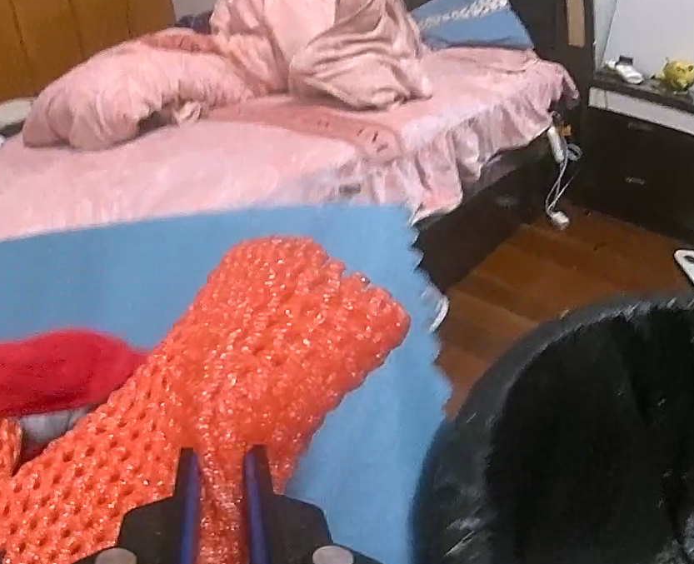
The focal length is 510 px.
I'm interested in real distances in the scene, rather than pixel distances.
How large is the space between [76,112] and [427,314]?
0.973 metres

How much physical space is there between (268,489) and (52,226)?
0.688 m

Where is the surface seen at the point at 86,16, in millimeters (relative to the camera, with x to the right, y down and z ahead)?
(-1602, -1842, 2768)

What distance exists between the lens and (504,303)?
125.6 centimetres

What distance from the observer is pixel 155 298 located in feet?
1.206

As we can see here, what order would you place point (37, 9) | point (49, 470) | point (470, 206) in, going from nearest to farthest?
1. point (49, 470)
2. point (470, 206)
3. point (37, 9)

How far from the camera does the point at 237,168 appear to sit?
810 millimetres

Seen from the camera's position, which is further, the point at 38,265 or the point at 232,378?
the point at 38,265

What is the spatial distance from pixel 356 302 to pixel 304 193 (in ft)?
2.250

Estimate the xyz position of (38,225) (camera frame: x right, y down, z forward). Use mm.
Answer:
(-445, -93, 652)

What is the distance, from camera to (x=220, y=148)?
907mm

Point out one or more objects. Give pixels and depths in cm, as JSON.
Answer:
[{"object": "lined bin", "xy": [637, 471], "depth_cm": 30.1}]

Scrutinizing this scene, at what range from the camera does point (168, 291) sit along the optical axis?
37.7cm

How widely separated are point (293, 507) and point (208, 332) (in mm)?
73

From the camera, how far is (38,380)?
0.204 meters

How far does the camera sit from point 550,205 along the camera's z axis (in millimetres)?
1668

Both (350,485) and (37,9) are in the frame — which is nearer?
(350,485)

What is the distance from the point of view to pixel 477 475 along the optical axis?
0.199 m
